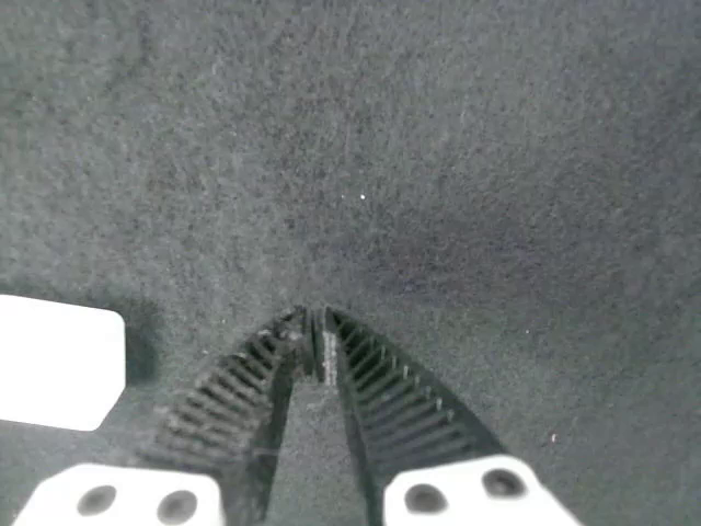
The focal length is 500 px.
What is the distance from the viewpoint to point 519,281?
0.137 metres

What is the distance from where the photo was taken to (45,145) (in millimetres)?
128

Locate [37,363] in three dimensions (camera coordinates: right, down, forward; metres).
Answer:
(-0.089, 0.031, 0.144)

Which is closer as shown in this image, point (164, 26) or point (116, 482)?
point (116, 482)

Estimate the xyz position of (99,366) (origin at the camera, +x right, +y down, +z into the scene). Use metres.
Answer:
(-0.071, 0.032, 0.145)

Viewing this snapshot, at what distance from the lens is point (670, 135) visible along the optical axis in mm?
123

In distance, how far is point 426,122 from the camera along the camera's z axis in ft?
0.406

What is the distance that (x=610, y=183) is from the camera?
0.127 metres

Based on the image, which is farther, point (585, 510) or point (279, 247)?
point (585, 510)

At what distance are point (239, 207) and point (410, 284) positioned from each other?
5.1 centimetres

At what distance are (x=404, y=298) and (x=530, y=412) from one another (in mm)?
54

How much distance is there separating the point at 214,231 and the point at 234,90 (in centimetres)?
3.7

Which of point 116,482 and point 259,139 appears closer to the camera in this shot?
point 116,482

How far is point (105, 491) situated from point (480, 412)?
0.364ft

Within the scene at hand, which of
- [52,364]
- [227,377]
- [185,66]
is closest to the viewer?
[227,377]

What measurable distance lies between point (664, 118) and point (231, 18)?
10.7 centimetres

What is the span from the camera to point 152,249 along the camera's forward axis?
0.137 meters

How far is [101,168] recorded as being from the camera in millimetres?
130

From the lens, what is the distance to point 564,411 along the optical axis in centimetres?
15.1

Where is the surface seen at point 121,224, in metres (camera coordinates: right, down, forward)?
(-0.060, -0.009, 0.135)

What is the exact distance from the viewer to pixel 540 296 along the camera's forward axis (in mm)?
138

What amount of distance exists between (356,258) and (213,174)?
0.144 ft

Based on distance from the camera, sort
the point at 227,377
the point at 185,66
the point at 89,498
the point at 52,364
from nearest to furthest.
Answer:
the point at 89,498 → the point at 227,377 → the point at 185,66 → the point at 52,364
